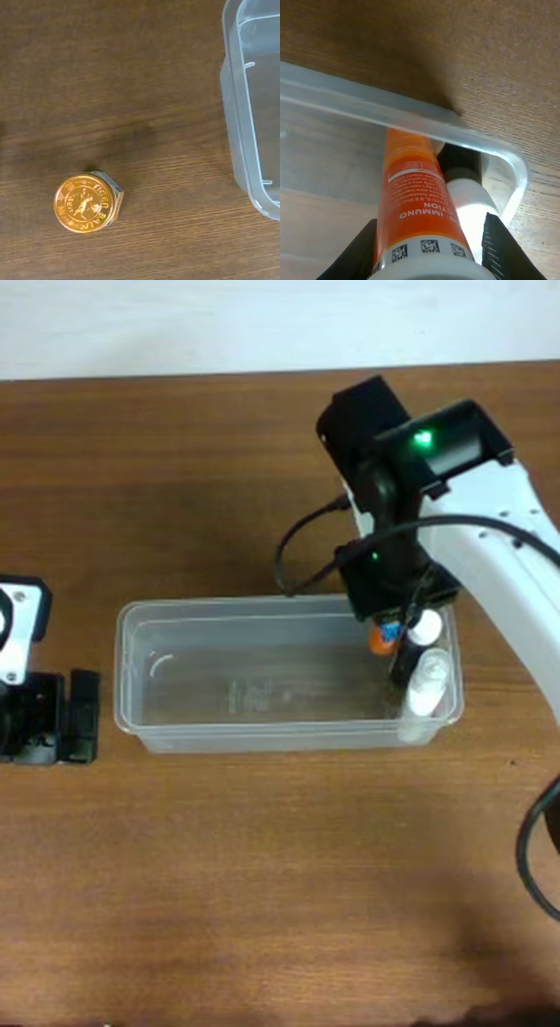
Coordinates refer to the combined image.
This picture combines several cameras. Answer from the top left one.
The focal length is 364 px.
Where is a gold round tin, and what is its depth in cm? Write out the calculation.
Location: (88, 203)
Edge pixels: (88, 172), (88, 232)
Span in the image = 232 − 172 = 60 px
Real span ≈ 3.9 cm
Depth = focal length × real span ÷ span in the image = 364 × 3.9 ÷ 60 = 23.7 cm
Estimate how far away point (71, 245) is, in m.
0.29
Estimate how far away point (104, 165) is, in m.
0.29
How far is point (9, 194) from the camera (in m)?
0.29
